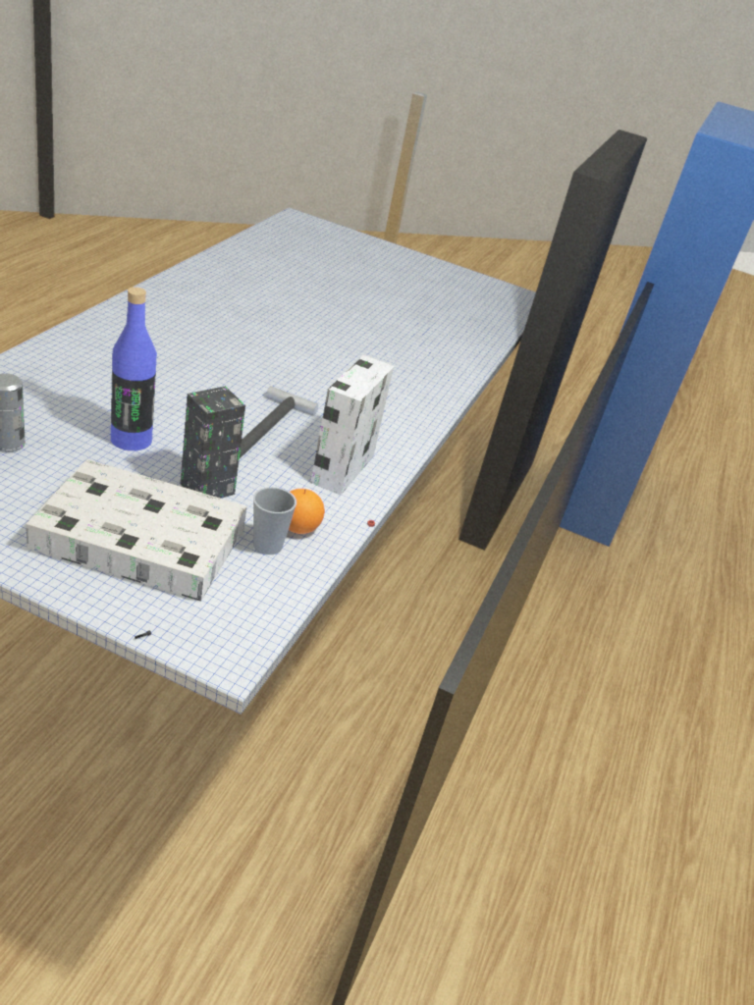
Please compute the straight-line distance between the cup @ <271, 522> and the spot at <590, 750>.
around 1.10 m
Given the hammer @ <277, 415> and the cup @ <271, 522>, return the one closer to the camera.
the cup
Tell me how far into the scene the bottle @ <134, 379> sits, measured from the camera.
around 1.59 m
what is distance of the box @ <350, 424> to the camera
around 1.60 m
